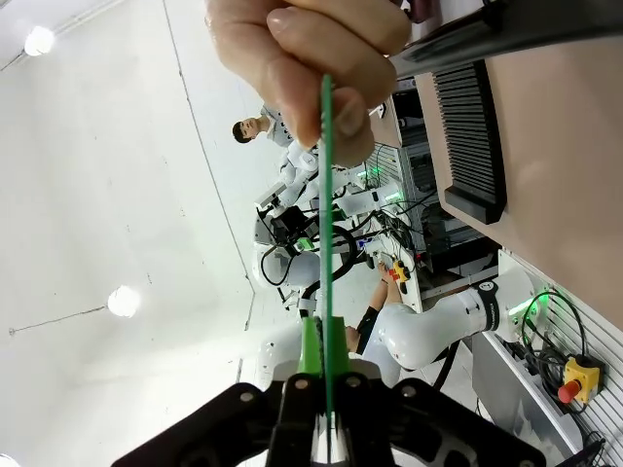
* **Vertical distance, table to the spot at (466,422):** 32.1 cm
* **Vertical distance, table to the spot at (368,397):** 34.5 cm
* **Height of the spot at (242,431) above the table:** 38.3 cm
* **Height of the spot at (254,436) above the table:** 38.1 cm
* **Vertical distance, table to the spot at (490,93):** 0.0 cm
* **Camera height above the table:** 34.8 cm
